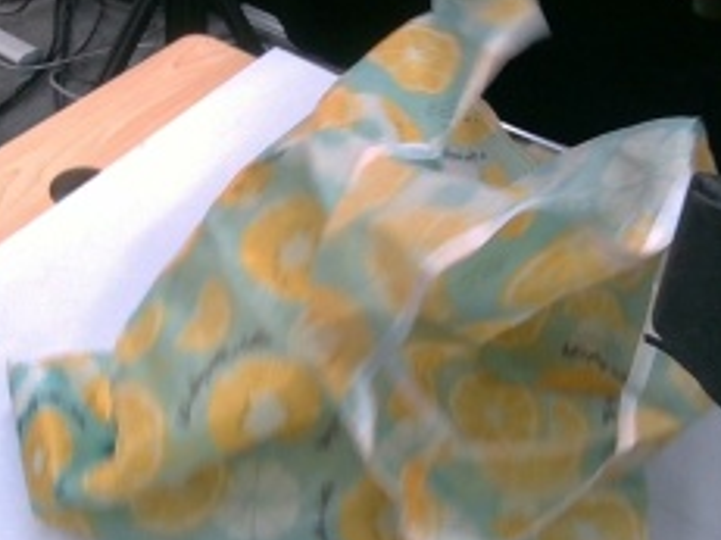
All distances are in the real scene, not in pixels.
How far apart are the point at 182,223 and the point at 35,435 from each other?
204mm

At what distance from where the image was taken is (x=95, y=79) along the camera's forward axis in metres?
1.567

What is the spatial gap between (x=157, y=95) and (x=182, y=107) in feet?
0.095

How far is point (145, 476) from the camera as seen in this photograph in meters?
0.306

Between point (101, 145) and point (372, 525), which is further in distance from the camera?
point (101, 145)

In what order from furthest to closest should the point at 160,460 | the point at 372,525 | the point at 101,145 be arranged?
the point at 101,145
the point at 372,525
the point at 160,460

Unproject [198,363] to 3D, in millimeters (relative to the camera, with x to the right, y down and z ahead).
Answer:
(-78, 45, 317)

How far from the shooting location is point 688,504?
0.420 metres

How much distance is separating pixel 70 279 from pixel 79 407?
12.9 centimetres

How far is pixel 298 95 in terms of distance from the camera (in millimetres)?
608

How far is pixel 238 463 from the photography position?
0.337 meters

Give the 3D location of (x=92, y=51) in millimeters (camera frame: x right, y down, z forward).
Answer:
(-686, -559, 1650)

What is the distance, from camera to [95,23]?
1742 millimetres

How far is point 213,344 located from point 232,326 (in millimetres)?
13

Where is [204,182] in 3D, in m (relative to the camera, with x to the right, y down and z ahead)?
(-0.121, -0.068, 0.514)

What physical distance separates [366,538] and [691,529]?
0.193 metres

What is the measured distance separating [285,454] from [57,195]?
0.964ft

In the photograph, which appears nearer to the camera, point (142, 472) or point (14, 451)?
point (142, 472)

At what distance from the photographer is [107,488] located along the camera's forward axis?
0.305 m

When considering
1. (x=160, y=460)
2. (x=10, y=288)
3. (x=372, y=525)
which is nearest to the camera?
(x=160, y=460)

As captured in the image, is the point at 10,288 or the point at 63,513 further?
the point at 10,288

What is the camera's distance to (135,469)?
305 millimetres

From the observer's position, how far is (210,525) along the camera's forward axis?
13.40 inches
